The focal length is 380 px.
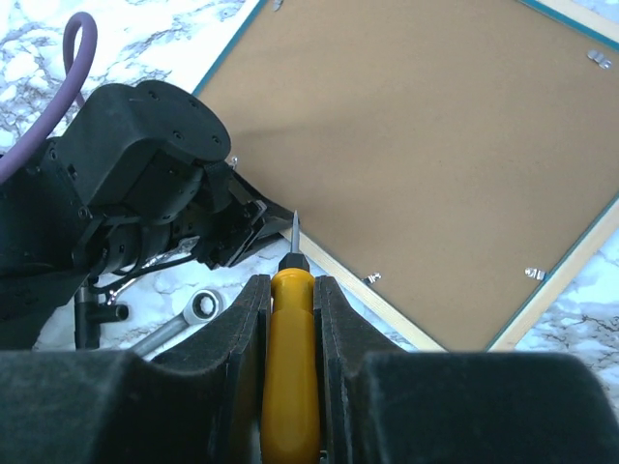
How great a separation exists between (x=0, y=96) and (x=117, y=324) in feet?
1.231

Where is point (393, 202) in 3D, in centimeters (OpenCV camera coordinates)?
(8.1, -3.2, 38.0)

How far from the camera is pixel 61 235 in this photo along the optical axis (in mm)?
205

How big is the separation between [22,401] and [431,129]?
15.49 inches

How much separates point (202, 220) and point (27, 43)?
0.472 metres

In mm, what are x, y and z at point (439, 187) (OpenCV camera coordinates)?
(125, -46, 372)

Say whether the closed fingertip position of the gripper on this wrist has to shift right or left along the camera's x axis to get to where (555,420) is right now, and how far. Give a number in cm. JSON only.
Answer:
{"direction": "right", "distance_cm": 2.7}

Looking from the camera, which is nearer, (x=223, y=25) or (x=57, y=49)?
(x=223, y=25)

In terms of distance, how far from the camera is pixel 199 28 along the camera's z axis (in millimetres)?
460

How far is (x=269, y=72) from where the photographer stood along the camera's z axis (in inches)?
16.98

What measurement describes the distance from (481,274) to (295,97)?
268 millimetres

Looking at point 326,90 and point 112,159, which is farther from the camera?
point 326,90

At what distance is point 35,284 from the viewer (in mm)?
189

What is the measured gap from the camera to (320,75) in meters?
0.415

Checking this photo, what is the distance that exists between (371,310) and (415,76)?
9.51 inches

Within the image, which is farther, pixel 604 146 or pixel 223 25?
pixel 223 25

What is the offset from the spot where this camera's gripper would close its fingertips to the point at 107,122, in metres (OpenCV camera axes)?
(-0.091, -0.073, 0.029)

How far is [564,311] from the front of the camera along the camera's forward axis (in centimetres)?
33.8

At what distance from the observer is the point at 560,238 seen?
344 mm

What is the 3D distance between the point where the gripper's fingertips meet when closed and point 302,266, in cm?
0.7

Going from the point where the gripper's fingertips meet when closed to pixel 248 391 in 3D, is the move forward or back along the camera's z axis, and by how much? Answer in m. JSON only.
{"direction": "back", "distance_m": 0.103}

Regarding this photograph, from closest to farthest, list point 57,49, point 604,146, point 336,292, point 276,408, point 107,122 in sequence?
point 276,408, point 336,292, point 107,122, point 604,146, point 57,49

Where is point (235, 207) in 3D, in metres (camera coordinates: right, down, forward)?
(-0.061, -0.021, 0.304)

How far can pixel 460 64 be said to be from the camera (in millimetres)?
374

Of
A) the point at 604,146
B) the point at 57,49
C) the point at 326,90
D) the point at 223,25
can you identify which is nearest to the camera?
the point at 604,146

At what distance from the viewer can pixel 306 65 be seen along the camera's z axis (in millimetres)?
420

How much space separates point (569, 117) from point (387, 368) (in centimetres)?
40.6
